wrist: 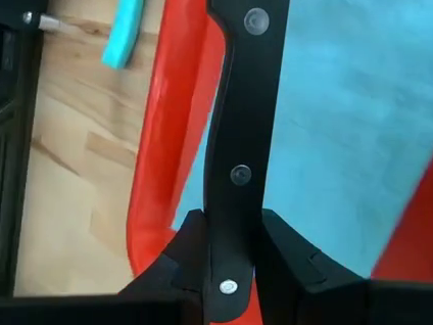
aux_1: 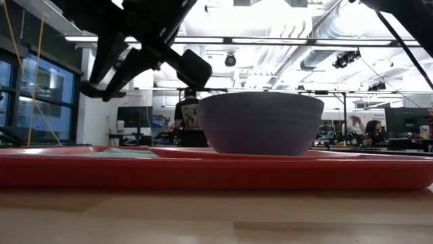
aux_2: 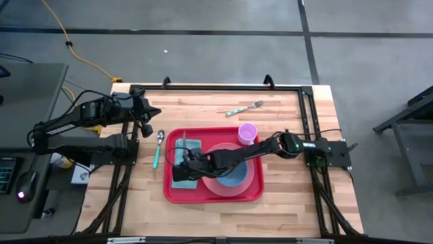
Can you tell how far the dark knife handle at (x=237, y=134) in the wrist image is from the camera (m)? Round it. 0.09
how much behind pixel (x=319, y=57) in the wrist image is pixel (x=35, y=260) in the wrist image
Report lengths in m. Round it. 0.16
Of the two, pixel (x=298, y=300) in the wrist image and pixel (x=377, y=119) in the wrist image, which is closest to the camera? pixel (x=298, y=300) in the wrist image
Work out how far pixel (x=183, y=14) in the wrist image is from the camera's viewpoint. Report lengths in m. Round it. 0.20
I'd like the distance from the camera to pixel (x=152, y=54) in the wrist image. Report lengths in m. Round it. 0.24
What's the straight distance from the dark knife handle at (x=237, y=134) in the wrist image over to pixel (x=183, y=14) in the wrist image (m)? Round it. 0.14
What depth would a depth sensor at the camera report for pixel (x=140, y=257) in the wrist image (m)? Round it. 0.23
